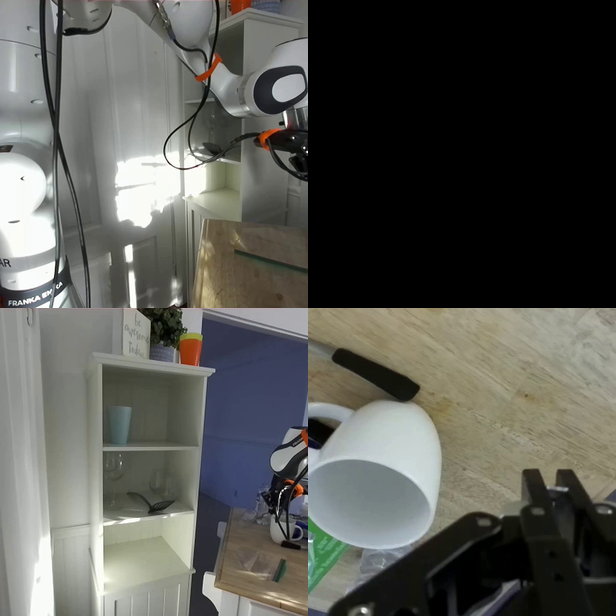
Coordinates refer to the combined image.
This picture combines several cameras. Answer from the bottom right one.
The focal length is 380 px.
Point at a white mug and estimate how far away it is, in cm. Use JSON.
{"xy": [389, 446], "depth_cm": 25.8}
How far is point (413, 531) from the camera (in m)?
0.29
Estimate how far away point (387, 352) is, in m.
0.32
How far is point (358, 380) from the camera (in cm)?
33.1
